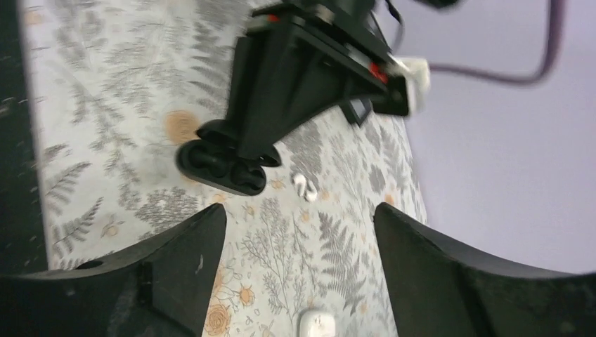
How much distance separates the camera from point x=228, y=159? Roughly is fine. 19 cm.
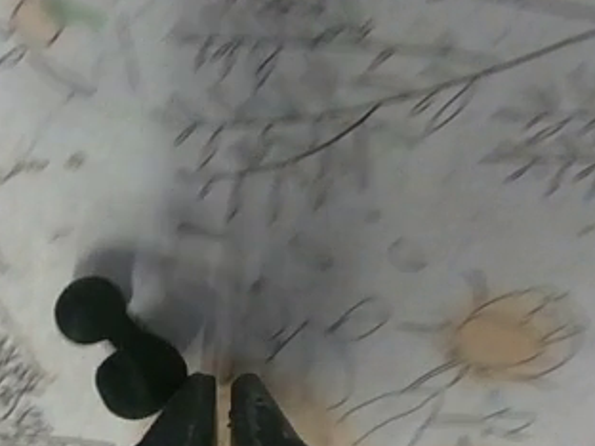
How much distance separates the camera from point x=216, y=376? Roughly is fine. 15 cm.
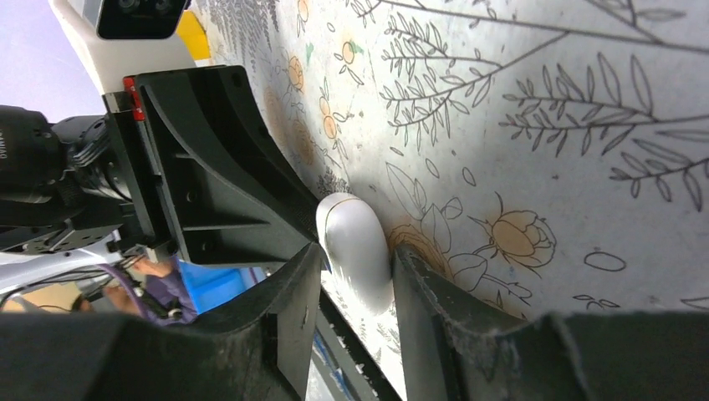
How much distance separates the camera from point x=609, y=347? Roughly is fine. 3 cm.
